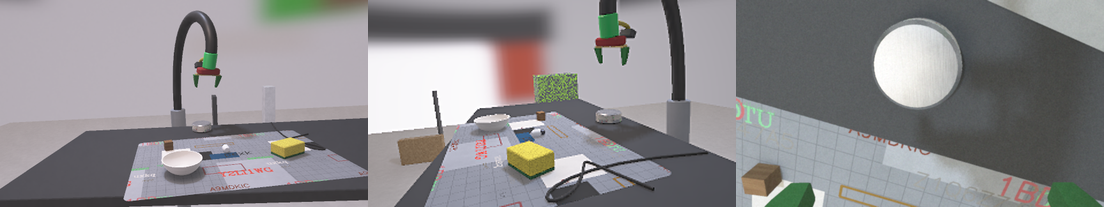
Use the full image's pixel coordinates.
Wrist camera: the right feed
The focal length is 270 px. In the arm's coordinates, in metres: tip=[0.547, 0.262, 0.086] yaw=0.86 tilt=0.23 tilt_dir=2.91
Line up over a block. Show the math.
Block: at (762, 179)
Going straight down, the gripper lands at: (944, 77)
Gap right in the image ≈ -0.213 m
Gap up in the image ≈ -0.133 m
Image right, in the arm's axes = (cos(yaw), sin(yaw)) = (cos(0.86), sin(0.86)) = (0.652, 0.758)
Image up, in the arm's axes = (-sin(yaw), cos(yaw)) = (-0.758, 0.652)
Move = gap right * image right + gap up * image up = -0.213 * (0.652, 0.758) + (-0.133) * (-0.758, 0.652) = (-0.038, -0.248) m
New position = tip + move = (0.547, 0.262) + (-0.038, -0.248) = (0.509, 0.014) m
Length of the move = sqrt((-0.038)^2 + (-0.248)^2) = 0.251 m
Lined up to begin with (within 0.02 m)? 0.251 >= 0.02, so no
